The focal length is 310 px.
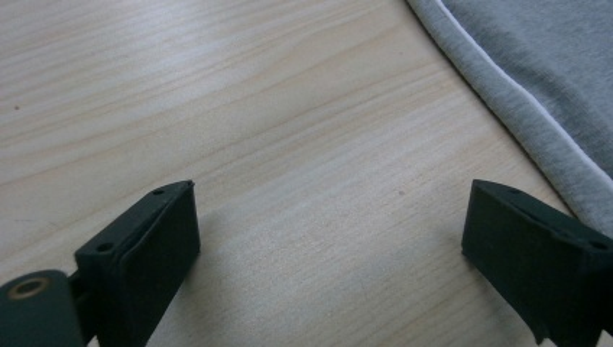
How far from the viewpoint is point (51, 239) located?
0.105m

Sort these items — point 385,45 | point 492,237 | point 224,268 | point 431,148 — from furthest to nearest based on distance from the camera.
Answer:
point 385,45, point 431,148, point 224,268, point 492,237

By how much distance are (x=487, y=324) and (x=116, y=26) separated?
20.1 centimetres

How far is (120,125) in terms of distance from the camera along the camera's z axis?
0.419ft

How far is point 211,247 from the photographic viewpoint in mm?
105

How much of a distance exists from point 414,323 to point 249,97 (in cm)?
10.5

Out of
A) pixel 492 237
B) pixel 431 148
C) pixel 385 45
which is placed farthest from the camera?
pixel 385 45

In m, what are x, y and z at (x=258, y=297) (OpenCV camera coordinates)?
(-0.015, 0.038, 0.098)

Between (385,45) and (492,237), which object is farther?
(385,45)

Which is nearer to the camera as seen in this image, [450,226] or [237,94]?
[450,226]

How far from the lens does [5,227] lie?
106 millimetres

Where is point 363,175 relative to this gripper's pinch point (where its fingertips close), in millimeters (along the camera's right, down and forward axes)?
(12, -7, 5)

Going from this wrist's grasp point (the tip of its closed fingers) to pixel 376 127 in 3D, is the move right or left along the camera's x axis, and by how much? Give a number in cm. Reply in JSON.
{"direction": "right", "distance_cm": 1.9}

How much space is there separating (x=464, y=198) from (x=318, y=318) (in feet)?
0.227

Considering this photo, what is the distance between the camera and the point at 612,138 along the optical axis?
0.411ft

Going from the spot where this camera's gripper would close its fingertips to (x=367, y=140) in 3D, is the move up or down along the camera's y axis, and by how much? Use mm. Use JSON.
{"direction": "up", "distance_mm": 21}

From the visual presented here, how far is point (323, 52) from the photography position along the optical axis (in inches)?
5.83

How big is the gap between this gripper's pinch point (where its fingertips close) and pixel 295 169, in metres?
0.017

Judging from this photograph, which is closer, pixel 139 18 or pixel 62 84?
pixel 62 84

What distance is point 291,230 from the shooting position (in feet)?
0.354

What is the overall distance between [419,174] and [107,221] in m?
0.115

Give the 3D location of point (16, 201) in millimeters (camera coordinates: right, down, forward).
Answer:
(-103, 10, 111)

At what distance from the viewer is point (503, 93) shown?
13.4 cm

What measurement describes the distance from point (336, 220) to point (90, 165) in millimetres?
95

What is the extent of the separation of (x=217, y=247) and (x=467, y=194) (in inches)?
3.66

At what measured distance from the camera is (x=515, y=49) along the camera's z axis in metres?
0.149

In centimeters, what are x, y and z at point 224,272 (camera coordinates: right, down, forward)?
(-2.6, 3.2, 10.1)
